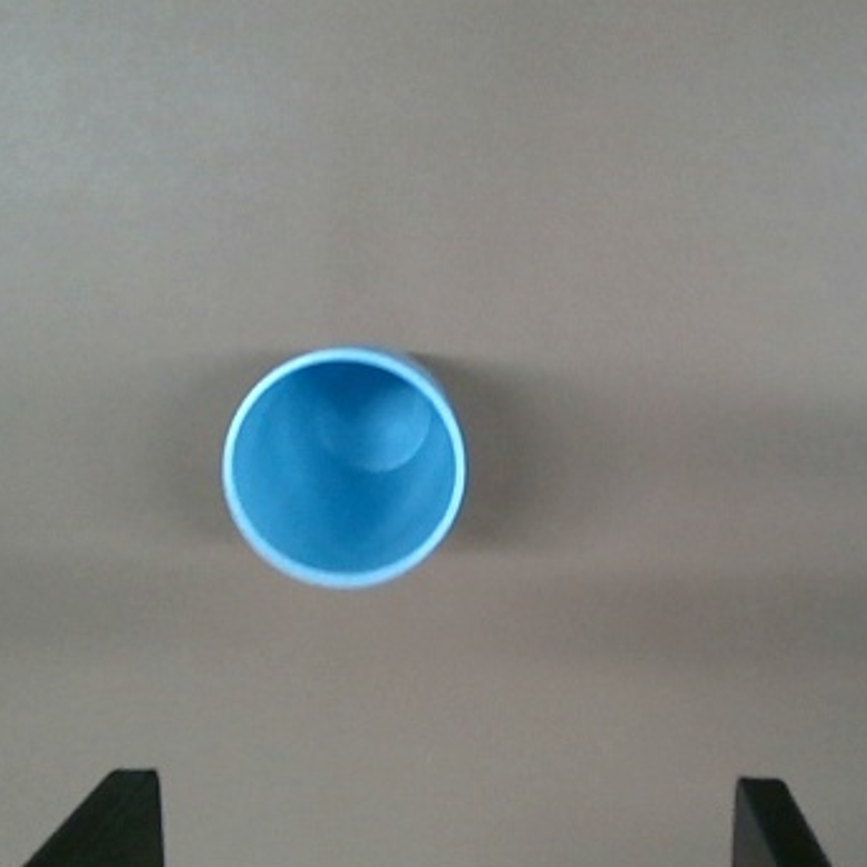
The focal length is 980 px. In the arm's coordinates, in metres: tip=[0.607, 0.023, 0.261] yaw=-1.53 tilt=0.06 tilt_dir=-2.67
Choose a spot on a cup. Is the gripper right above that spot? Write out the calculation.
Cup: pixel (344, 449)
Spot straight below the gripper: (474, 478)
Gap right in the picture ≈ -0.055 m
Gap up in the picture ≈ 0.013 m
Picture right, in the arm's axes = (cos(yaw), sin(yaw)) = (cos(-1.53), sin(-1.53)) = (0.041, -0.999)
Picture up, in the arm's axes = (-sin(yaw), cos(yaw)) = (0.999, 0.041)
Move = gap right × picture right + gap up × picture up = -0.055 × (0.041, -0.999) + 0.013 × (0.999, 0.041) = (0.011, 0.055) m
Target = tip + move = (0.607, 0.023) + (0.011, 0.055) = (0.618, 0.078) m
Length of the move = √(0.011² + 0.055²) = 0.056 m
Lined up (within 0.02 m)? 0.056 ≥ 0.02, so no
